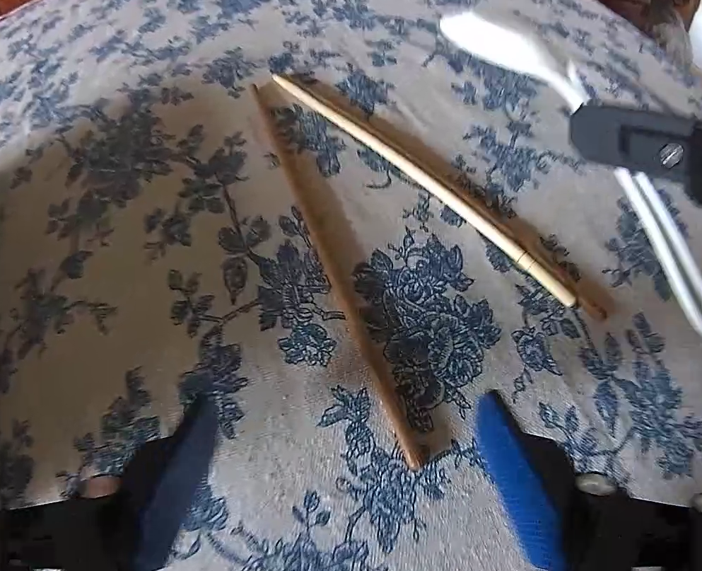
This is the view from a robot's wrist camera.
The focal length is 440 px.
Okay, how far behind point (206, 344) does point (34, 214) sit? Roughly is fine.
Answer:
Approx. 33 millimetres.
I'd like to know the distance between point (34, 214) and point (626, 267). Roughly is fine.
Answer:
Approx. 291 millimetres.
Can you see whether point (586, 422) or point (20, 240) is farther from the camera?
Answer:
Point (20, 240).
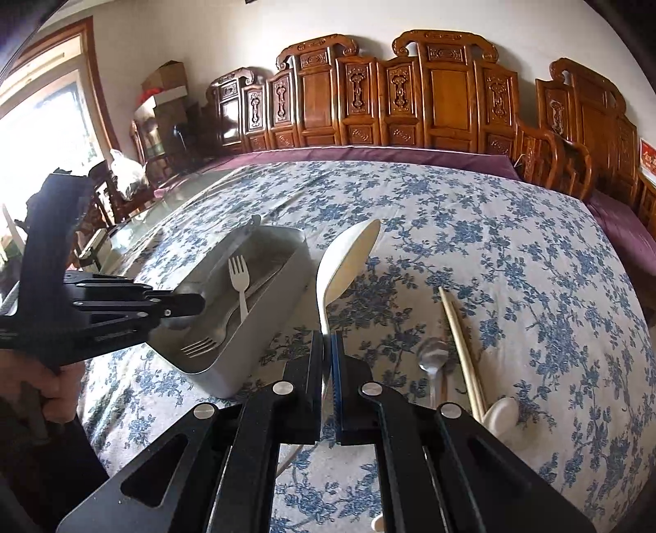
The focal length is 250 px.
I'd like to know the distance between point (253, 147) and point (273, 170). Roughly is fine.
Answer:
Approx. 1044 millimetres.
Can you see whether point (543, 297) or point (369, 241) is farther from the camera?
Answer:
Point (543, 297).
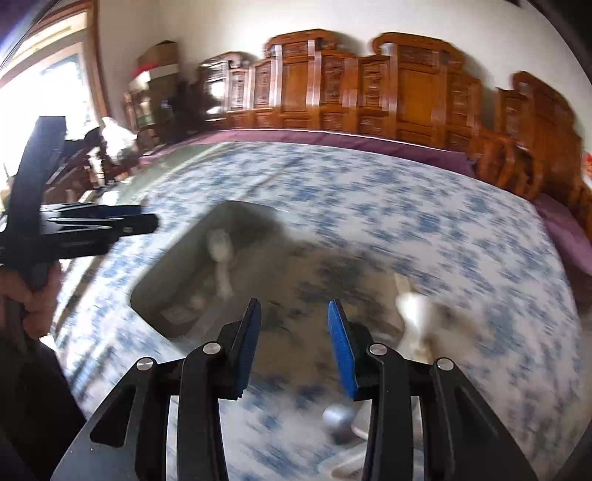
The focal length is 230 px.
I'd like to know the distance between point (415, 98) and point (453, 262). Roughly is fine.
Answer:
Approx. 1067 millimetres.
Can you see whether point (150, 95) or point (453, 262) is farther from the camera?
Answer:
Point (150, 95).
